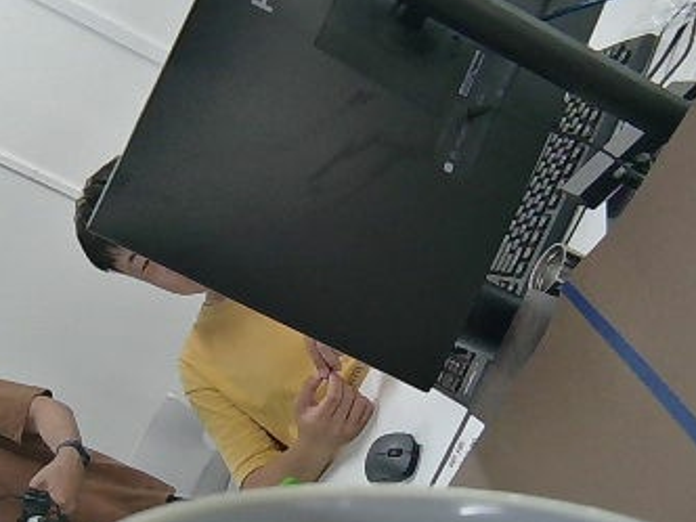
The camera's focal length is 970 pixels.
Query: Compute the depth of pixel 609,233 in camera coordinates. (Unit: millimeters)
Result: 726 millimeters
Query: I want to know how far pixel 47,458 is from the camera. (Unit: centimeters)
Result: 198.9 centimeters
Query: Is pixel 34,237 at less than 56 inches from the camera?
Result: nope
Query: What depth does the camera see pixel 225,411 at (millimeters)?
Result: 1680 millimeters
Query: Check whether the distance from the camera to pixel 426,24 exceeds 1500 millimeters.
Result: nope
